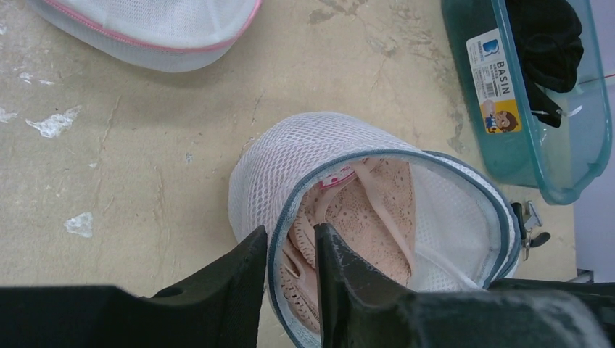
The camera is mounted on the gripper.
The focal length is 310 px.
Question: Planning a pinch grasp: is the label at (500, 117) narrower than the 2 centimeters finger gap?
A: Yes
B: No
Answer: B: No

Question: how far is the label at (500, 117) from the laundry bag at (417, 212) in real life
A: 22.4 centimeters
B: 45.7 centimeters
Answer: A: 22.4 centimeters

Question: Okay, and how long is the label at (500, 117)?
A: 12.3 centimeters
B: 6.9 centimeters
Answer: A: 12.3 centimeters

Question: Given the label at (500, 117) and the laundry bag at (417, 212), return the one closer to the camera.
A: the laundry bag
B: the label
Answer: A: the laundry bag

